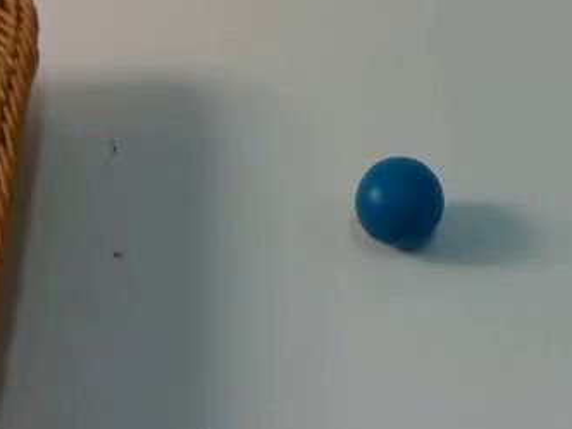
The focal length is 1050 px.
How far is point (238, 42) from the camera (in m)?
0.590
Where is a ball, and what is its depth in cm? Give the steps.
Location: (398, 200)
Edges: (380, 244), (418, 161)
Size in pixels = √((418 − 380)² + (244 − 161)²) = 91 px
True size ≈ 4.2 cm
Distance from the camera = focal length × true size / size in pixels = 1050 × 4.2 / 91 = 48.5 cm
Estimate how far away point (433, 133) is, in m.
0.546
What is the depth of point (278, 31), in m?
0.596
